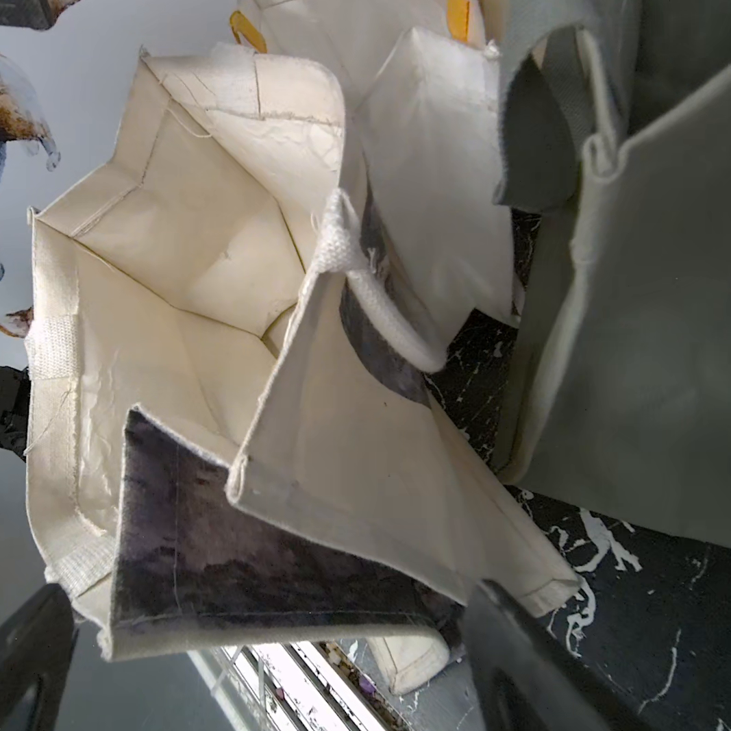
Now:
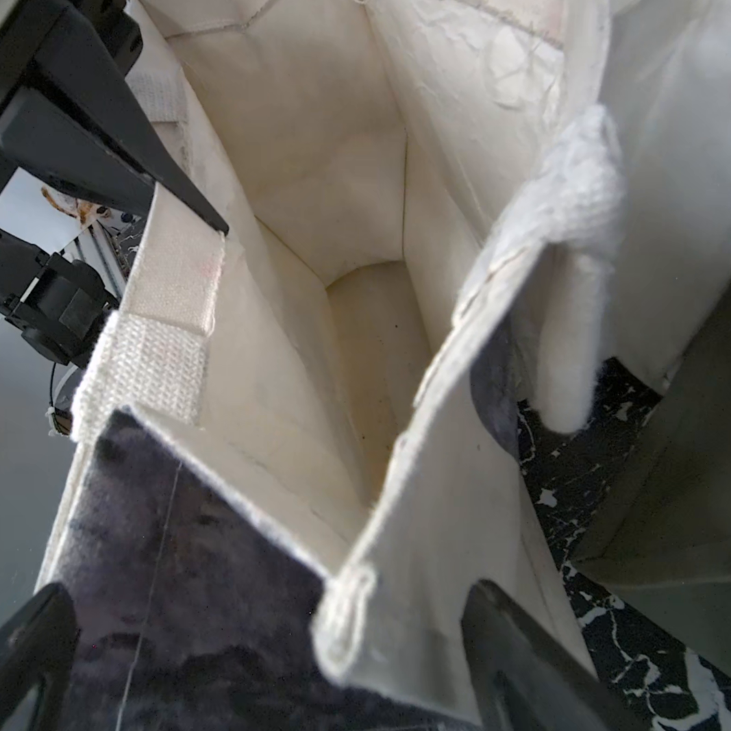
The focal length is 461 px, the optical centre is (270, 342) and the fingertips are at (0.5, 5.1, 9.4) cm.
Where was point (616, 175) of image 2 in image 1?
[342, 229]
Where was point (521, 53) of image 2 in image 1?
[329, 137]
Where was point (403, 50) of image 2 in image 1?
[250, 157]
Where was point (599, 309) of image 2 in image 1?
[376, 294]
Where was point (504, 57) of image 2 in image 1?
[320, 142]
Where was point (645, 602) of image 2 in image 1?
[543, 485]
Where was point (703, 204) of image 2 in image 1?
[476, 186]
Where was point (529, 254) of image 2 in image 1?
[312, 282]
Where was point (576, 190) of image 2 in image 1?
[327, 242]
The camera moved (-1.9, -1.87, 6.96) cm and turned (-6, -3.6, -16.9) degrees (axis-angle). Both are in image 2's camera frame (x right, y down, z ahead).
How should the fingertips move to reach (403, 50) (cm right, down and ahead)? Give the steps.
Same point in image 1: (250, 157)
Lens distortion: small, but non-square pixels can throw off triangulation
Estimated depth ≈ 22.0 cm
Right of the camera ≈ 6.4 cm
Down from the camera ≈ -13.1 cm
From the fingertips = (right, down, depth) - fingertips = (6.4, -13.1, 22.0) - (0.5, 5.1, 9.4) = (5.9, -18.2, 12.6) cm
Between the fingers? no
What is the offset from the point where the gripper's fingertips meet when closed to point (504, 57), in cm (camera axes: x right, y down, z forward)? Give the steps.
Same point in image 1: (320, 142)
Lens distortion: small, but non-square pixels can throw off triangulation
Estimated depth ≈ 15.8 cm
Right of the camera ≈ 8.1 cm
Down from the camera ≈ -9.2 cm
From the fingertips = (right, down, depth) - fingertips = (8.1, -9.2, 15.8) - (0.5, 5.1, 9.4) = (7.6, -14.3, 6.4) cm
Between the fingers? no
